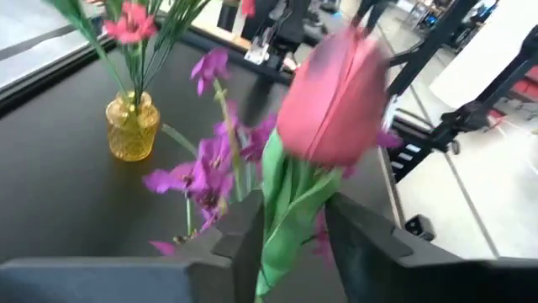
Prompt: how should the end effector move to reach the green-leaved stem at x=282, y=223, relative to itself
Roughly is fine.
Response: left 6 millimeters / down 4 millimeters / back 9 millimeters

Prompt: my fingertips and the pink bud at x=337, y=96, less than 20 millimeters apart?
Response: no

